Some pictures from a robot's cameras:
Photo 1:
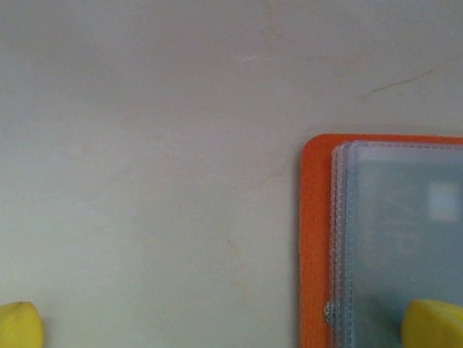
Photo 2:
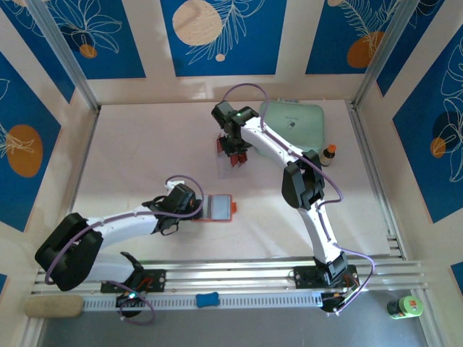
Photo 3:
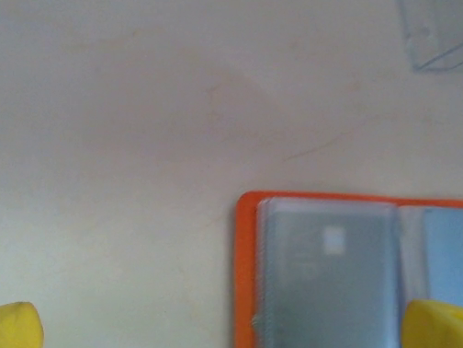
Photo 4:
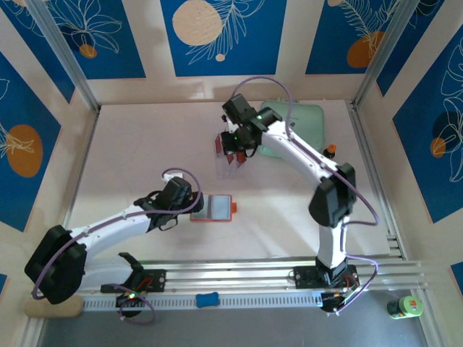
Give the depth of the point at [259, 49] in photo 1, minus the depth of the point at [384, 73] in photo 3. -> -2.6 inches
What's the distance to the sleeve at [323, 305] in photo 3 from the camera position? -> 5.6 inches
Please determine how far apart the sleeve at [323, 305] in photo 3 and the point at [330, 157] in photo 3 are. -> 2.5 inches
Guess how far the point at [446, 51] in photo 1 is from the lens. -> 4.9 inches
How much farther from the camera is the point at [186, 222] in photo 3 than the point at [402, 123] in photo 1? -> 1.1 inches
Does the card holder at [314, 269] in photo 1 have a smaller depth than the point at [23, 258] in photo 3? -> Yes
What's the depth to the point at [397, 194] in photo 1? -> 4.1 inches
